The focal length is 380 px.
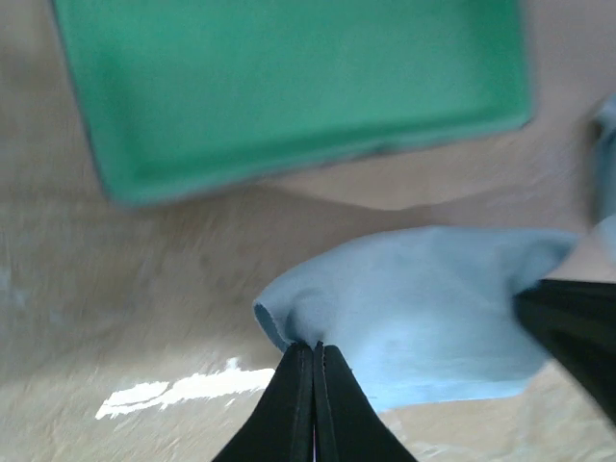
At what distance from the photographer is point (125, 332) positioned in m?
0.12

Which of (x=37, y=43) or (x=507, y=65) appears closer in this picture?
(x=37, y=43)

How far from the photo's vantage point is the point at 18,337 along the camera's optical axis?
11.4cm

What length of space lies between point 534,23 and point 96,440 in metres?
0.24

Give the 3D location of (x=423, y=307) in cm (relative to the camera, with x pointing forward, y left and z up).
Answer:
(14.3, -4.4, -2.9)

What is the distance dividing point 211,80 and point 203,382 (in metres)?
0.10

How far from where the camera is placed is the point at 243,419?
5.42 inches

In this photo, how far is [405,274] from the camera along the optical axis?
0.467 feet

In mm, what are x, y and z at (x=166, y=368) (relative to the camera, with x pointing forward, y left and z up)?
(128, 49, -47)

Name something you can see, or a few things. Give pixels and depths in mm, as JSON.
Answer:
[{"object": "light blue cloth", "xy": [433, 318], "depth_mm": 144}, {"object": "green case", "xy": [289, 87], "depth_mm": 134}]

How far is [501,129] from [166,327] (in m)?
0.16

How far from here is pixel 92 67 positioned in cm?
11.4

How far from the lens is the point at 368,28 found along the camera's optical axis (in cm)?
14.1

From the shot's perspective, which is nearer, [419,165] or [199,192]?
[199,192]

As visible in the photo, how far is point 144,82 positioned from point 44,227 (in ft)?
0.18

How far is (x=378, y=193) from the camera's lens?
14.9 cm

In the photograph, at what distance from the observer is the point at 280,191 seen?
0.14 metres
